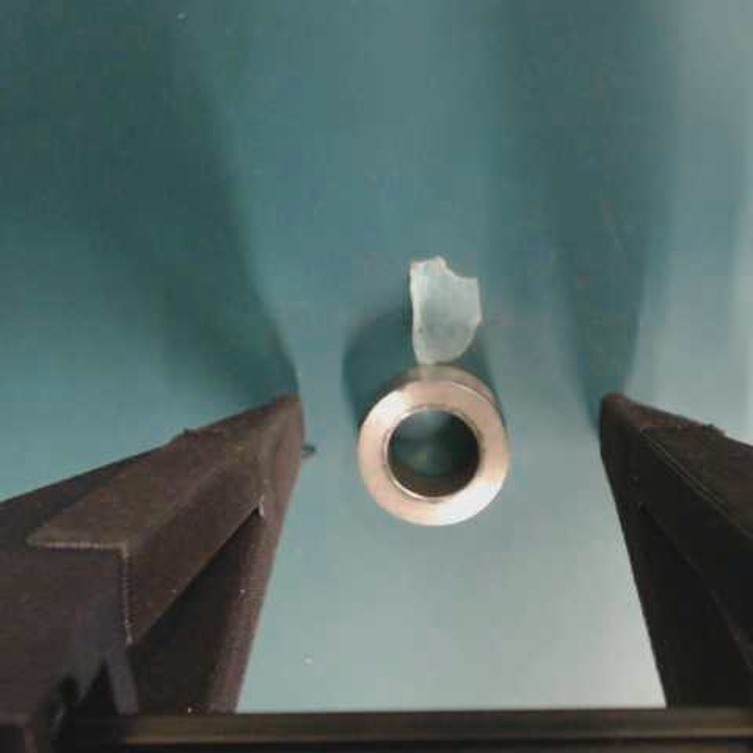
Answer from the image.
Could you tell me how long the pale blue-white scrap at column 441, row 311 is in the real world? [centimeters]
1.7 centimeters.
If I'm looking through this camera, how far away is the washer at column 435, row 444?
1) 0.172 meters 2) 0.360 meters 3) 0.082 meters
1) 0.172 meters
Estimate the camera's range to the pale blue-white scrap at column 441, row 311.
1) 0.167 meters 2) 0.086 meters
1) 0.167 meters
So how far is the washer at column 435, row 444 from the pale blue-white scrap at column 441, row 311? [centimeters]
2.3 centimeters.
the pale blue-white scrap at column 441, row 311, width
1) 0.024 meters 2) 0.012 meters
2) 0.012 meters
